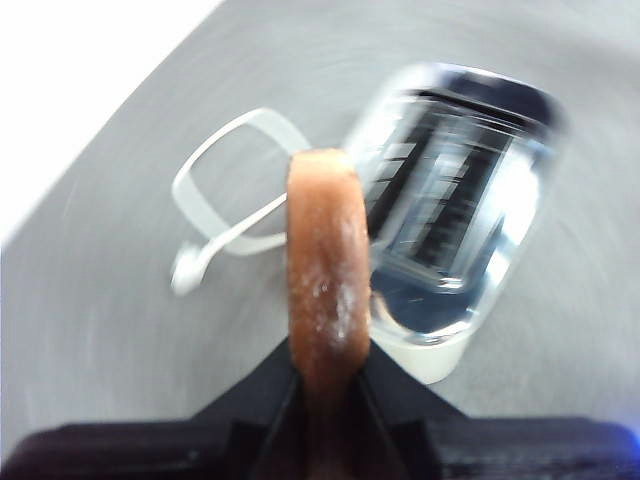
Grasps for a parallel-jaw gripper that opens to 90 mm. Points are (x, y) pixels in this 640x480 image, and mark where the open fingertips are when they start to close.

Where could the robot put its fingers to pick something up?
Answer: [[179, 252], [211, 263]]

